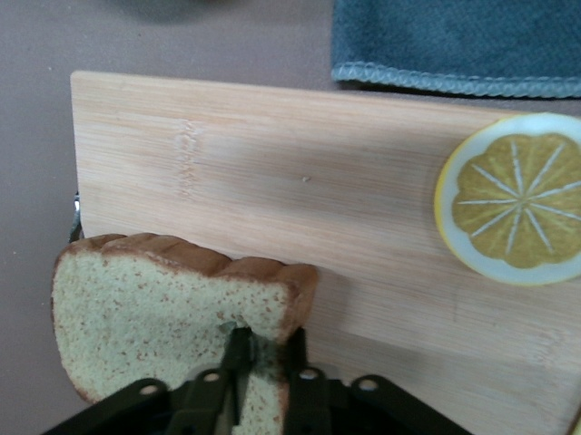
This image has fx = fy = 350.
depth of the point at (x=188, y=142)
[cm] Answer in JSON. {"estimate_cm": 16.0}
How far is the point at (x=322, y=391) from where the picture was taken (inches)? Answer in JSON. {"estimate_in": 4.2}
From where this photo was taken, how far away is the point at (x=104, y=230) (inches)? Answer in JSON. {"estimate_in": 7.5}
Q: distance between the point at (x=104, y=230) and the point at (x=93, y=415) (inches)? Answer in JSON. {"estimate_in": 4.5}
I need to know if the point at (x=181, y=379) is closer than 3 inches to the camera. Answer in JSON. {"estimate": false}
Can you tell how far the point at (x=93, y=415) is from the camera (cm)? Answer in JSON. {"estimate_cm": 9.7}
